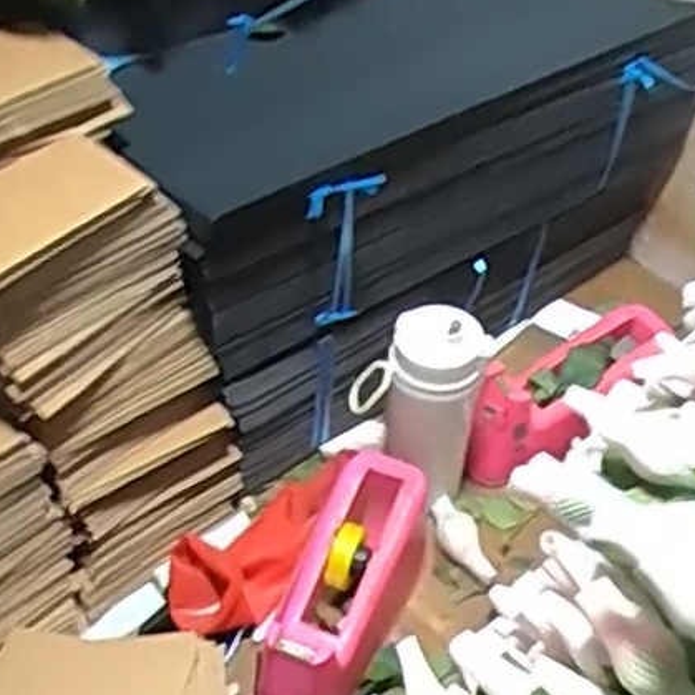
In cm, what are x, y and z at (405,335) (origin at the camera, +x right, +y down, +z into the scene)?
(4.4, -0.8, 72.9)

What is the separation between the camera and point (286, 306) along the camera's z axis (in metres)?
0.740

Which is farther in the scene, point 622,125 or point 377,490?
point 622,125

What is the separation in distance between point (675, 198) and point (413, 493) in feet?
1.649

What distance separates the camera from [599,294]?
106.8cm

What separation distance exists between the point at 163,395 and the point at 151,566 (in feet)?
0.516

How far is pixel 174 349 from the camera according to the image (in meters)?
0.706

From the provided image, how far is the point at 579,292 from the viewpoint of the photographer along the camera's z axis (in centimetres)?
105.6

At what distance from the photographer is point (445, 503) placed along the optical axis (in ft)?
2.641

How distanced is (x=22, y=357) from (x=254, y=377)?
0.631 ft

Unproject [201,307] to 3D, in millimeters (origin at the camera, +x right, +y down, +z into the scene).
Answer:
(-104, -28, 698)

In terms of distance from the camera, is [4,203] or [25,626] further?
[25,626]

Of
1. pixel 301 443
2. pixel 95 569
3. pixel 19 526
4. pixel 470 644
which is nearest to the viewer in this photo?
pixel 470 644

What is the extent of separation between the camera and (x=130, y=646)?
0.704 metres

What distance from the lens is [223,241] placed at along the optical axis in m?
0.663

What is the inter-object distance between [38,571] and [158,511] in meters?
0.100

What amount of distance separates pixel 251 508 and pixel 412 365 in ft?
0.670

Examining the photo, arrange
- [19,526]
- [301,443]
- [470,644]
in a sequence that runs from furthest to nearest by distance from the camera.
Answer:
[301,443], [19,526], [470,644]

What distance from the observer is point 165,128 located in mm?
730

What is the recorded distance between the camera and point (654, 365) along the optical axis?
1.887 feet

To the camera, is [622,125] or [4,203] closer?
[4,203]

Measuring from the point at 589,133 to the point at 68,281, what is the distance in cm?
46.5

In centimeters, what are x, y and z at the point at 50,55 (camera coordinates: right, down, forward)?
(-19.7, -19.3, 66.5)
